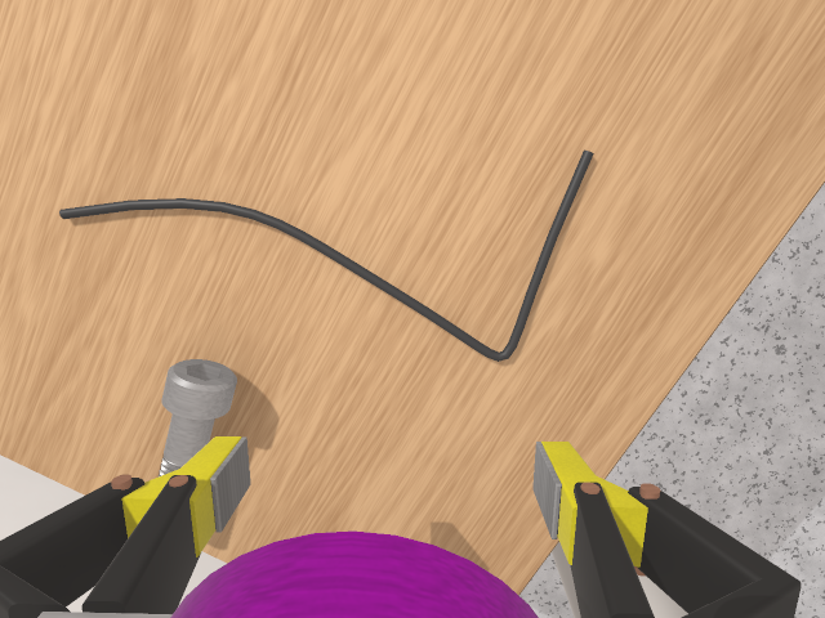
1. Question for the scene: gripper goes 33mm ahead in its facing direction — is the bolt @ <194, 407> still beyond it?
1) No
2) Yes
2
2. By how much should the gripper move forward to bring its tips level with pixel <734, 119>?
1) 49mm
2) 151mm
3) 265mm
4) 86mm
4
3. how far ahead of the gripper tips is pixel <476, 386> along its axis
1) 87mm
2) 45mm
1
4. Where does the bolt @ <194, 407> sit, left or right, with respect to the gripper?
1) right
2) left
2
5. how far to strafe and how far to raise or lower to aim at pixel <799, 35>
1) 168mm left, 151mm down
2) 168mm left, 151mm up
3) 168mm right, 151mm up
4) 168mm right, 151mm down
3
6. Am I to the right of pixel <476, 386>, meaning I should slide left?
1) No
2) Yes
1
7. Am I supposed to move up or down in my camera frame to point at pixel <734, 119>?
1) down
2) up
2
